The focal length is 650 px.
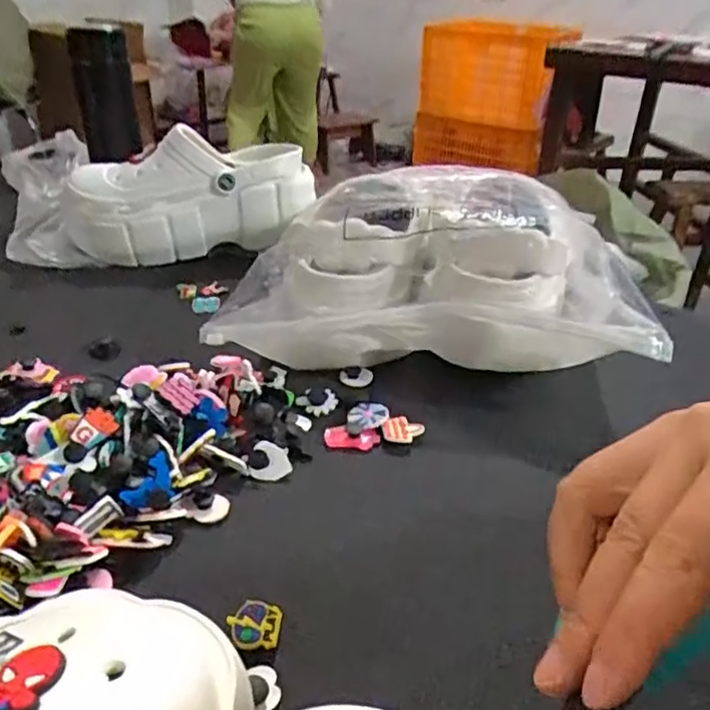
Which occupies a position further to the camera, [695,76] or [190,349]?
[695,76]

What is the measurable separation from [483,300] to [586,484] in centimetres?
23.4

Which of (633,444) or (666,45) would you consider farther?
(666,45)

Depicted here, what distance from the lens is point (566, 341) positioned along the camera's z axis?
0.414 metres

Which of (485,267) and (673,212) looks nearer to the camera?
(485,267)

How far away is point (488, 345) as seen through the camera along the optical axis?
44.1 centimetres

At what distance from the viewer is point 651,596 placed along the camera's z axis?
17.1 cm

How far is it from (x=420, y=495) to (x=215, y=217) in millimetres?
375

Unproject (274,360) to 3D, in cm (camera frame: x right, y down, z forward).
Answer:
(-5.9, 0.4, 47.2)

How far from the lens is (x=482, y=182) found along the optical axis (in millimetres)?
505

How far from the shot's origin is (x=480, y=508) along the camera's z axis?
0.377 meters

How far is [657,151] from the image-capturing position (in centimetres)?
241.3

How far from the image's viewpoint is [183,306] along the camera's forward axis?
0.567 metres

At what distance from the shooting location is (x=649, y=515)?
0.631 ft

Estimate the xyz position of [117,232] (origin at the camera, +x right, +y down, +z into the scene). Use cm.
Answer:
(-22.4, -11.6, 61.1)

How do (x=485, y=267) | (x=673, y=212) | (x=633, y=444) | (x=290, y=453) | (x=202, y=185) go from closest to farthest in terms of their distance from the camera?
(x=633, y=444), (x=290, y=453), (x=485, y=267), (x=202, y=185), (x=673, y=212)

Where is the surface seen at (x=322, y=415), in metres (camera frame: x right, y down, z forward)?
(-0.022, 0.041, 0.437)

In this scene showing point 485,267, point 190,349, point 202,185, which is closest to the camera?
point 485,267

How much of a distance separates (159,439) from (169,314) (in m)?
0.211

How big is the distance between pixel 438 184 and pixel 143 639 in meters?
0.406

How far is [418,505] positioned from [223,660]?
17.0 cm

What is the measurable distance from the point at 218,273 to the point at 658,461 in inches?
20.71

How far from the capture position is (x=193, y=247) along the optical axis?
2.113 feet
